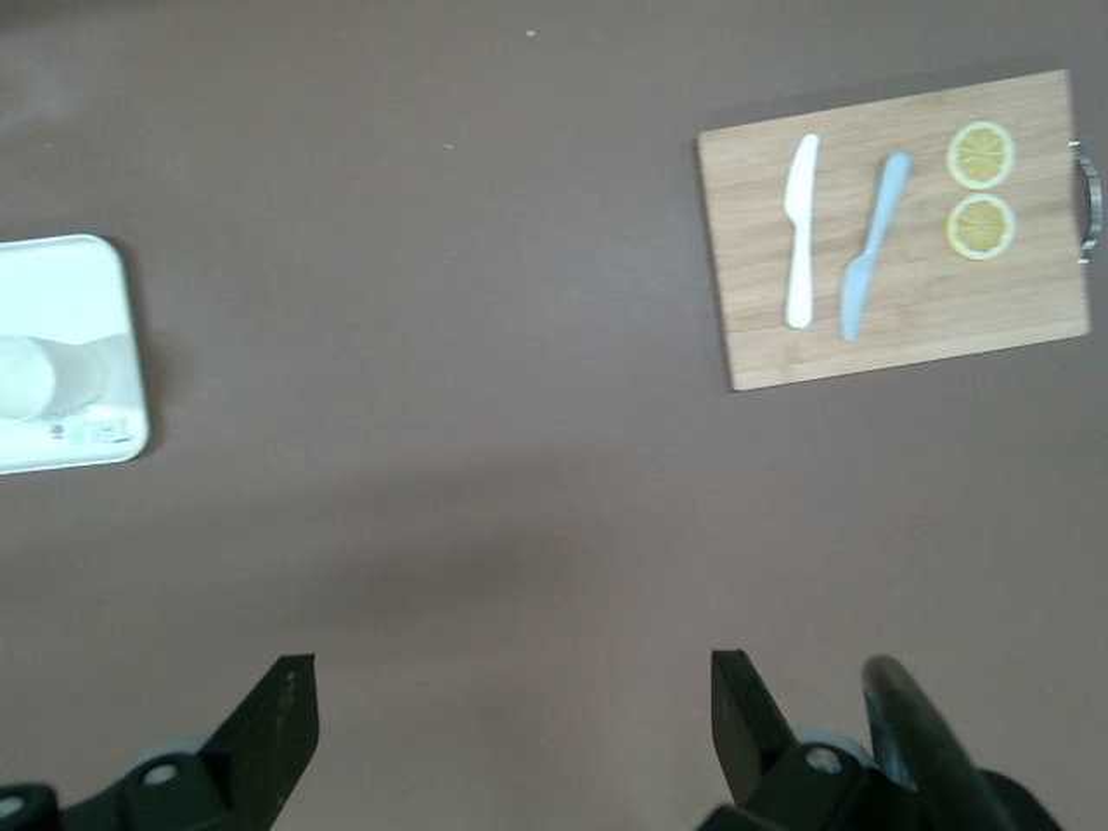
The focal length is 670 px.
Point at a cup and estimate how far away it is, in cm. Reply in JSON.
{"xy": [47, 376], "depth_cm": 59.8}
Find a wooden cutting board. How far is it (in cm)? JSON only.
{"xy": [940, 303], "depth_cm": 61.6}
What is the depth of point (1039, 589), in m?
0.652
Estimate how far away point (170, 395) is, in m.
0.657
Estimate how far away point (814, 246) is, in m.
0.613
